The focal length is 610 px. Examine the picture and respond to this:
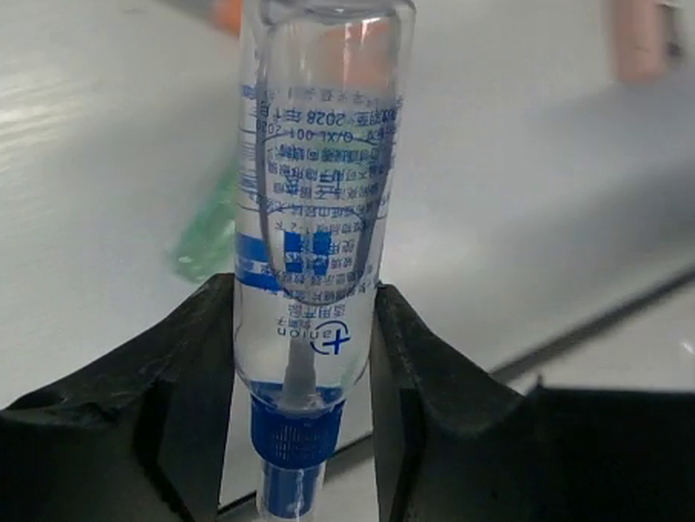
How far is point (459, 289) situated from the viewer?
13.67 inches

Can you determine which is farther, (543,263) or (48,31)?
(543,263)

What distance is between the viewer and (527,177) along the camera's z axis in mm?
354

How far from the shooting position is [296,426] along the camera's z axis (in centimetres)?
14.3

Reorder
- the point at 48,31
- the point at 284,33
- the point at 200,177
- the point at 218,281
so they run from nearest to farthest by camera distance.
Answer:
the point at 284,33
the point at 218,281
the point at 48,31
the point at 200,177

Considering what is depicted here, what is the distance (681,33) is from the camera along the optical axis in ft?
1.15

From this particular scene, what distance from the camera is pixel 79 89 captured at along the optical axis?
0.807 feet

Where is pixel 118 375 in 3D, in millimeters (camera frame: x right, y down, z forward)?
(-32, 16, 84)

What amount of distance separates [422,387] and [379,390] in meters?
0.03

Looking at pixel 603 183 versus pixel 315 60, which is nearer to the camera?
pixel 315 60

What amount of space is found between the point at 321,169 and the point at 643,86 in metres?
0.34

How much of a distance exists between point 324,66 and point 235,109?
180mm

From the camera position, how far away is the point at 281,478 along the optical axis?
0.500ft

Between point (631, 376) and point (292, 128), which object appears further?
point (631, 376)

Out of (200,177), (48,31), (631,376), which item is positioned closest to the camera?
(48,31)

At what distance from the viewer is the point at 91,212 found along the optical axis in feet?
0.84

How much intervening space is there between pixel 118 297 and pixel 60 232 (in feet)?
0.12

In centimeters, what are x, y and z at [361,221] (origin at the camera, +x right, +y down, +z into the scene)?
(0.3, -0.8, 12.5)

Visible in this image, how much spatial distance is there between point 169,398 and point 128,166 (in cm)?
20.0

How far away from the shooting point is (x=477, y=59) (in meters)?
0.33

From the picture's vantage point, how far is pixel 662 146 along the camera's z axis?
1.298 feet

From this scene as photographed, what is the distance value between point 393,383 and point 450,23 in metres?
0.27

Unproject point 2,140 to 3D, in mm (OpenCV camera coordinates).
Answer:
(-141, -49, 238)
